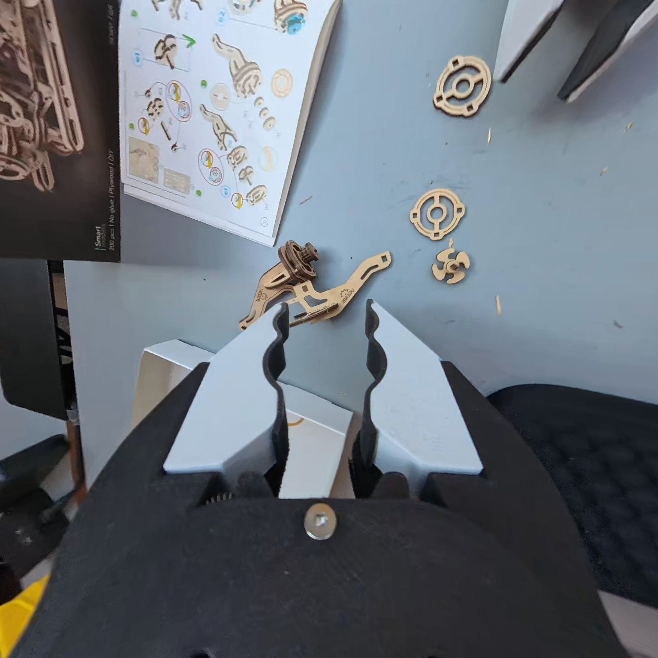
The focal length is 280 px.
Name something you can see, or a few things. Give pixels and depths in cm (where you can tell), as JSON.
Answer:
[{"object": "white box", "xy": [313, 423]}, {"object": "black box", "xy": [53, 124], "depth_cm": 18.0}]

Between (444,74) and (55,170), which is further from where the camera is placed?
(55,170)

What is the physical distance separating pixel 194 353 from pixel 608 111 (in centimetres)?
30.5

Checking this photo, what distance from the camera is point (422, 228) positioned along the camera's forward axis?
0.582 feet

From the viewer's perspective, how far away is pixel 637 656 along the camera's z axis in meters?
0.196

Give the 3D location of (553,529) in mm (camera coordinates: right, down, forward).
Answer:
(42, 38, 52)

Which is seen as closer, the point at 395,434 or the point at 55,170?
the point at 395,434

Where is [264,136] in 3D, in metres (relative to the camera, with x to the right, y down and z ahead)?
(-0.043, -0.128, 0.184)

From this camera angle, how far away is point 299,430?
23.1 centimetres

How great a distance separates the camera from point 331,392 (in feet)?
0.717

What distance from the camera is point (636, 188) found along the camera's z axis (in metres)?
0.150

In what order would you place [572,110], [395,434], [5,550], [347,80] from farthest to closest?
[5,550] > [347,80] > [572,110] > [395,434]

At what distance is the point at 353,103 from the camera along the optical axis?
177 millimetres

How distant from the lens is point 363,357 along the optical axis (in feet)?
0.677

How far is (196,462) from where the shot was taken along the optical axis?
64 millimetres

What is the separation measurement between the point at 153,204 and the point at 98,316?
0.123 m

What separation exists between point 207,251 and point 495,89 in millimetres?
216

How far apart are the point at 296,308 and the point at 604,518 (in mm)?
236
